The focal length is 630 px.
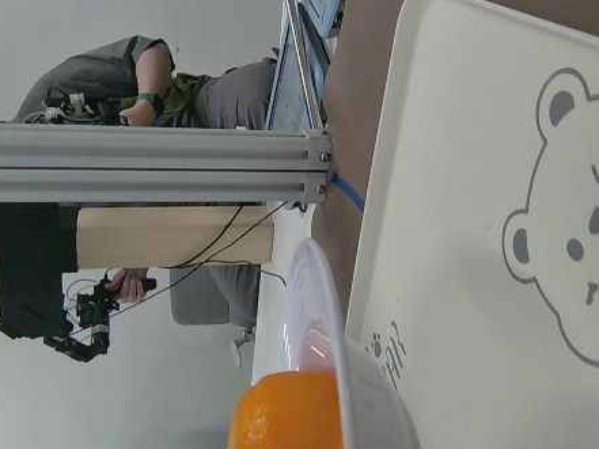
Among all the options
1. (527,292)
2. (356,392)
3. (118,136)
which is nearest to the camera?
(356,392)

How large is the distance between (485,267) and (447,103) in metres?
0.105

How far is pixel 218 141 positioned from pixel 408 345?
25.9 centimetres

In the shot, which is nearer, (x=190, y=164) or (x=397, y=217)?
(x=397, y=217)

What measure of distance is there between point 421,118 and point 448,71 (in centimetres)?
4.5

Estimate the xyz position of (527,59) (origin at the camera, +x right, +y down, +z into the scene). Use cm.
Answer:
(11.2, -8.1, 30.3)

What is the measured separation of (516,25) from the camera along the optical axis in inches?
12.23

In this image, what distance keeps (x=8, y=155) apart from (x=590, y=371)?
47.9cm

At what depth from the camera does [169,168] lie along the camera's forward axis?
57.7 centimetres

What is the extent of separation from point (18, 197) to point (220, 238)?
77.5cm

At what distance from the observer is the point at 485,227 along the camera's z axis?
34.2 centimetres

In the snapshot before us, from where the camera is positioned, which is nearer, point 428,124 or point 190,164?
point 428,124

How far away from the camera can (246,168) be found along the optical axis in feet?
1.938

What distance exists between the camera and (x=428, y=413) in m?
0.412

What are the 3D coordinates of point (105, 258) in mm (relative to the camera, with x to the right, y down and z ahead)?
(-402, 70, 1301)

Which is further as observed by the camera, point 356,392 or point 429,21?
point 429,21

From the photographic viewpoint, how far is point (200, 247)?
1.335 metres

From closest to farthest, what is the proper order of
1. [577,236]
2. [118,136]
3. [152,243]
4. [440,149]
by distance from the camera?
[577,236]
[440,149]
[118,136]
[152,243]

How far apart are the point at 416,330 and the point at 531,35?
210 millimetres

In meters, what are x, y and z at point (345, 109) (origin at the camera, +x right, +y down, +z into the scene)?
(0.042, -0.104, 0.562)

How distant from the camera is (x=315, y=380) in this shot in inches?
7.95

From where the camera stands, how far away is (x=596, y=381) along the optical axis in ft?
0.860

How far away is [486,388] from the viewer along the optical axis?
0.345 m
